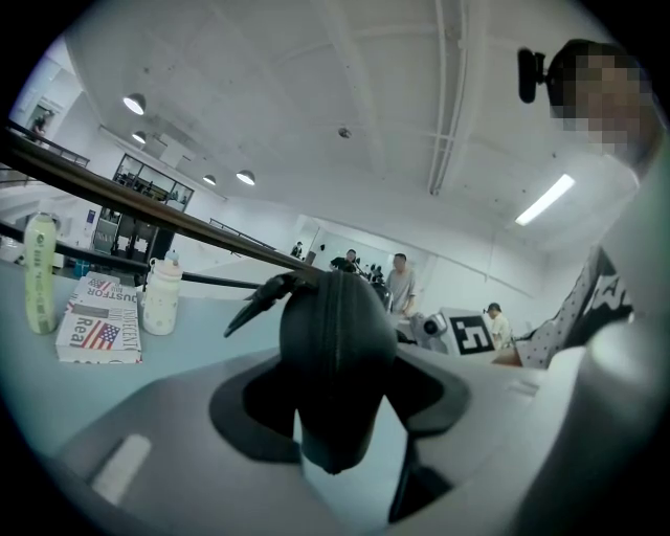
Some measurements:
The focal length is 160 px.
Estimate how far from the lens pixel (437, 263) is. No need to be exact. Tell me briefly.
2.8 m.
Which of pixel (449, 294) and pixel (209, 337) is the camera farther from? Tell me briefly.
Looks like pixel (449, 294).
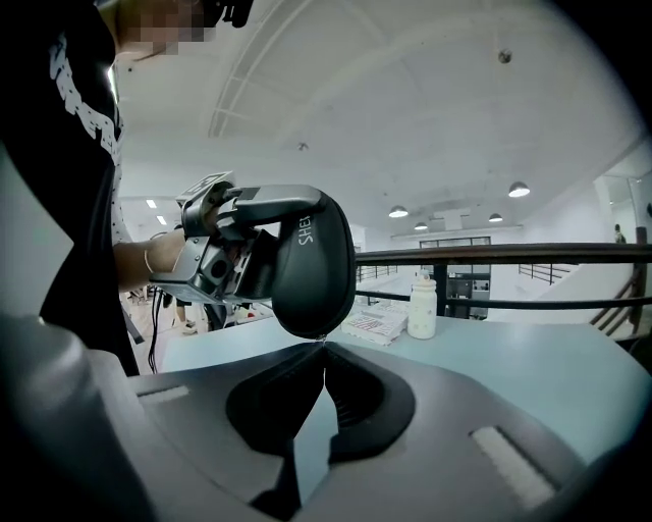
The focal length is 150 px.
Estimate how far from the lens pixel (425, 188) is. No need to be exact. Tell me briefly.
4.1 m.
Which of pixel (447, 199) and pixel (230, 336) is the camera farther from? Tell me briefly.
Looks like pixel (447, 199).
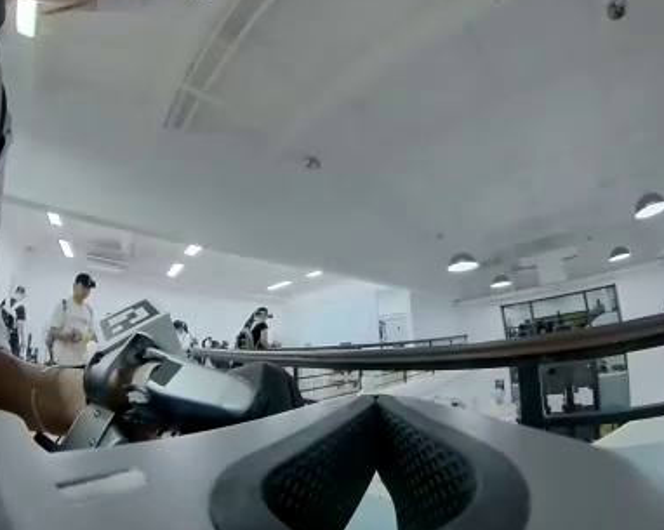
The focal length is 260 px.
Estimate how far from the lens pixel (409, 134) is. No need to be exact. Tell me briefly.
3.0 m.
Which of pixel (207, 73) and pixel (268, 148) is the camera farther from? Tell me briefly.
Looks like pixel (268, 148).
